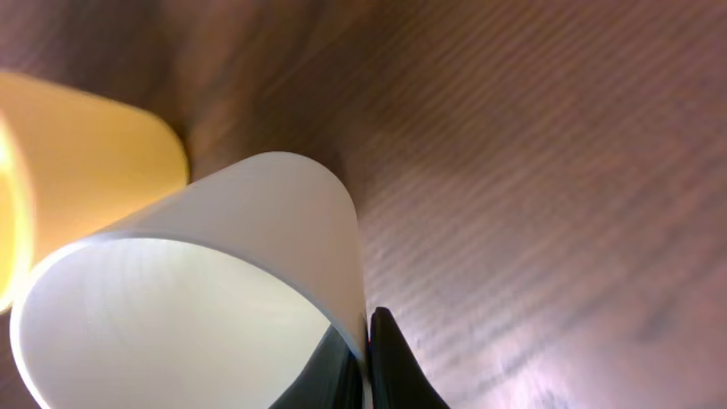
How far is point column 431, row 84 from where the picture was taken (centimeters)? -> It's roughly 15.0 centimeters from the lens.
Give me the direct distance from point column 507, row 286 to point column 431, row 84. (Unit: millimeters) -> My estimate is 91 millimeters.
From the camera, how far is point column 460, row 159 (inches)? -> About 6.0 inches.
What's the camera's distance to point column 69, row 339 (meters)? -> Point column 69, row 339 sits about 0.088 meters away.
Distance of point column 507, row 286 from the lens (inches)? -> About 6.2 inches.
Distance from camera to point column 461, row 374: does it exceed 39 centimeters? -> no
